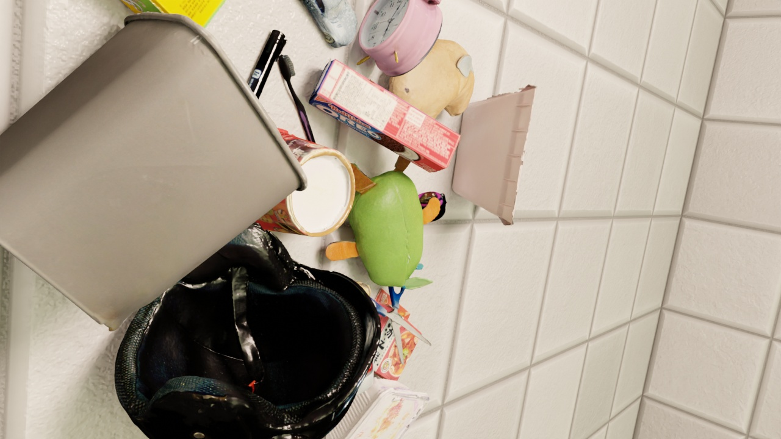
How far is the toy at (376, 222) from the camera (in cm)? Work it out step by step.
Edge pixels: (415, 187), (369, 277)
Actual size ≈ 15.6 cm
Size in pixels = sqrt((415 - 369)^2 + (277 - 187)^2) = 101 px
Focal length ≈ 560 px
Depth = focal length * actual size / size in pixels = 560 * 15.6 / 101 = 86.5 cm
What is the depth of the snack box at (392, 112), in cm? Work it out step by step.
Edge pixels: (318, 79), (452, 157)
Actual size ≈ 21.1 cm
Size in pixels = sqrt((452 - 318)^2 + (157 - 79)^2) = 155 px
Depth = focal length * actual size / size in pixels = 560 * 21.1 / 155 = 76.2 cm
